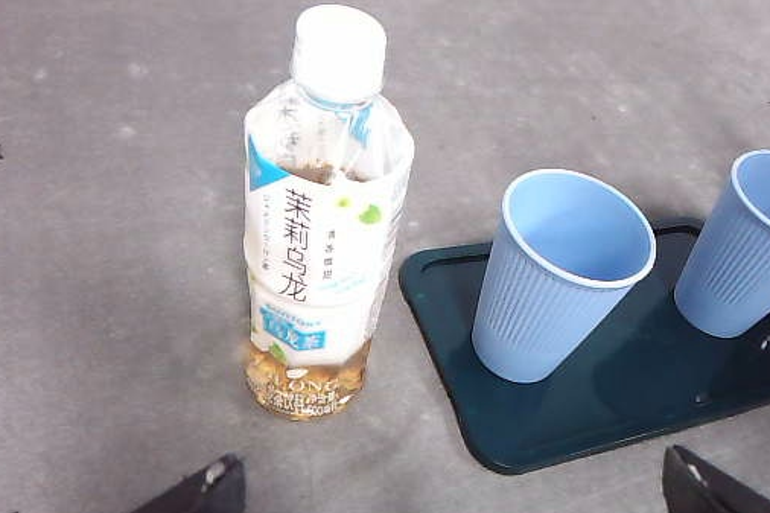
Split the photo with one vertical cut so the bottle @ (327,143) and the blue cup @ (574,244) land in different parts: is the bottle @ (327,143) in the left or right part?
left
If the camera may only move in a straight line, which of the bottle @ (327,143) or the blue cup is the shorter trip to bump?
the bottle
Scanning the image like a line of English text, which would you come to first, the blue cup or the bottle @ (327,143)?
the bottle
If the blue cup and the bottle @ (327,143) were towed in a line straight toward the camera, would the bottle @ (327,143) be in front?
yes
